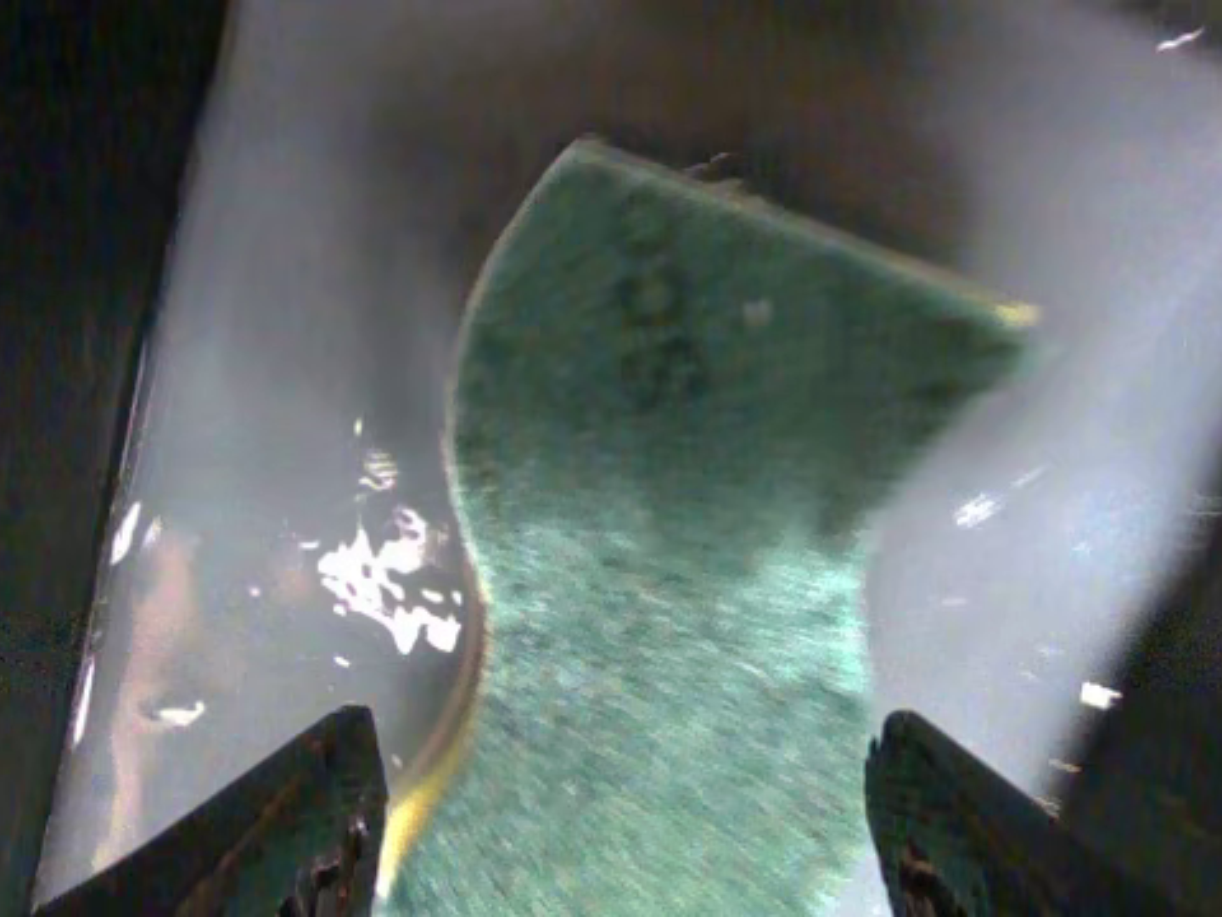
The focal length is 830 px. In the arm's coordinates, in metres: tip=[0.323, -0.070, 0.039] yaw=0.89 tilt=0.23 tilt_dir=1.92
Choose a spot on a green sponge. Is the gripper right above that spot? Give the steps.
Green sponge: pixel (673, 561)
Spot straight below the gripper: (604, 645)
Gap right in the picture ≈ 0.010 m
Gap up in the picture ≈ 0.013 m
Picture right, in the arm's axes = (cos(yaw), sin(yaw)) = (cos(0.89), sin(0.89)) = (0.629, 0.777)
Picture up, in the arm's axes = (-sin(yaw), cos(yaw)) = (-0.777, 0.629)
Move = gap right · picture right + gap up · picture up = 0.010 · (0.629, 0.777) + 0.013 · (-0.777, 0.629) = (-0.004, 0.016) m
Target = tip + move = (0.323, -0.070) + (-0.004, 0.016) = (0.319, -0.054) m
Length of the move = √((-0.004)² + 0.016²) = 0.016 m
Lined up (within 0.02 m)? 0.016 < 0.02, so yes
